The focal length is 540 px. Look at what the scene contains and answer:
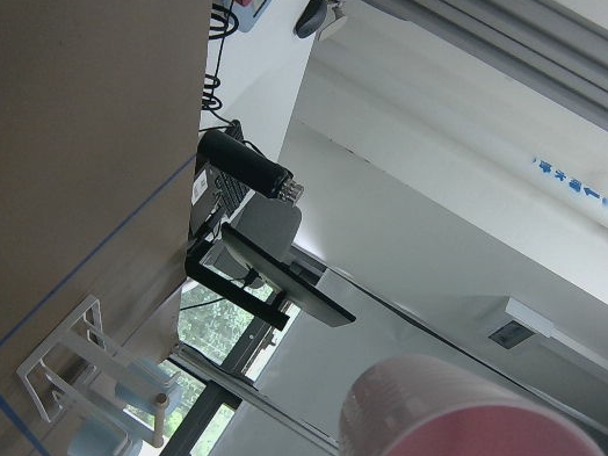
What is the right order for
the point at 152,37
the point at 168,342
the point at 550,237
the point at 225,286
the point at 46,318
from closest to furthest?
the point at 152,37
the point at 46,318
the point at 225,286
the point at 168,342
the point at 550,237

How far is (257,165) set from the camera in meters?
1.07

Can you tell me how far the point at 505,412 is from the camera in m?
0.20

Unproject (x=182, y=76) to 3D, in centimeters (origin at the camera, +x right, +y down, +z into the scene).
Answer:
(-14.0, -17.6, 62.7)

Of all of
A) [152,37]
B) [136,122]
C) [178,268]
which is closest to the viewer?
[152,37]

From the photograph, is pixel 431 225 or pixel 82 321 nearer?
pixel 82 321

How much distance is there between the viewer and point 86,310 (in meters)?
0.72

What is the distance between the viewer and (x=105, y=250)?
701 mm

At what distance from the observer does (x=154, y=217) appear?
79.8 cm

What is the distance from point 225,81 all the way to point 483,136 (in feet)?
5.58

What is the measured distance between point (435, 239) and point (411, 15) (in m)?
2.13

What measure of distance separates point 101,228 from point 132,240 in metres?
0.11

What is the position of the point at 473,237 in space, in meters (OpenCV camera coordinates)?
(0.755, 0.041, 2.389)

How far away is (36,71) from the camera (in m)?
0.41

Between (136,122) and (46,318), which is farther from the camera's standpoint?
(46,318)

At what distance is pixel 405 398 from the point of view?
17.2 cm

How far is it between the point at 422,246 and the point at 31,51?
7.700 ft

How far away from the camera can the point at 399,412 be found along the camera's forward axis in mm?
168

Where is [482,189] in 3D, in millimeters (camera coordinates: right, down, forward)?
(810, -174, 2446)

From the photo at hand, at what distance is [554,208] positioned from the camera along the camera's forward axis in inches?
97.60

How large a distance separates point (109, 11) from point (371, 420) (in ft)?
1.32

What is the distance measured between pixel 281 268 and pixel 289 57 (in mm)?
566

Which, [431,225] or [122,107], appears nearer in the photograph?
[122,107]
